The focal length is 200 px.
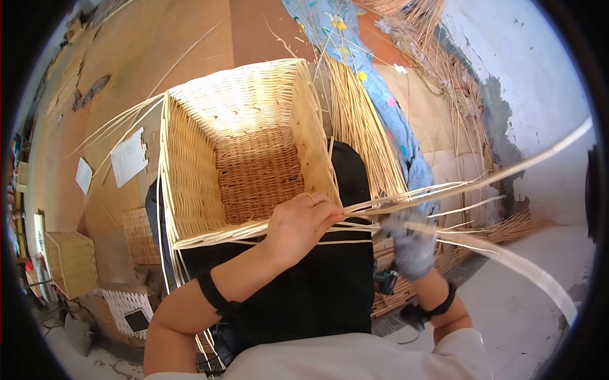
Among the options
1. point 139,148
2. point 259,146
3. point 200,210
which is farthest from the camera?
point 139,148

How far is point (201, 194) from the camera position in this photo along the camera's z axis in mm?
414

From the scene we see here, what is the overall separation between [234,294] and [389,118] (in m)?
0.885

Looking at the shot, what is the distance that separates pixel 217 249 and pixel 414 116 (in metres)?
1.083

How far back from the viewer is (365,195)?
1.176ft

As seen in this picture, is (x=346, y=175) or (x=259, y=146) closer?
(x=346, y=175)

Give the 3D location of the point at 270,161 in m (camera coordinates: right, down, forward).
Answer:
(-0.099, -0.103, 0.587)

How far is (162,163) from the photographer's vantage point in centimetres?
27.3

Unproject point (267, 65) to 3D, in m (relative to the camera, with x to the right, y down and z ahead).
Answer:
(-0.068, -0.247, 0.306)

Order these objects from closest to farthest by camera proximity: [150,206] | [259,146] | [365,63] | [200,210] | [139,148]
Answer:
[150,206] → [200,210] → [259,146] → [139,148] → [365,63]

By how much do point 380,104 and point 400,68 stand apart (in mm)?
406

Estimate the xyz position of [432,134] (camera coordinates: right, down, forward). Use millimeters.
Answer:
(724, -342, 877)

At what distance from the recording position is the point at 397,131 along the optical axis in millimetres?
779

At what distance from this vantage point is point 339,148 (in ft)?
1.260

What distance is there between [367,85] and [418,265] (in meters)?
0.844

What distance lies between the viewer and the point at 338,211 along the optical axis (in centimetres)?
27.4

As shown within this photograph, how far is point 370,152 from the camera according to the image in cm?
77.7

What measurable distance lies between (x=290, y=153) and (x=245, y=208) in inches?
8.60

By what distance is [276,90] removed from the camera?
1.312 ft

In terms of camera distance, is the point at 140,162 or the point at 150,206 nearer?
the point at 150,206

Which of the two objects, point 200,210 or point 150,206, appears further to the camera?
point 200,210

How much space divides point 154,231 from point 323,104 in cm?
79.8

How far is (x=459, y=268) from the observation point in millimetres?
791
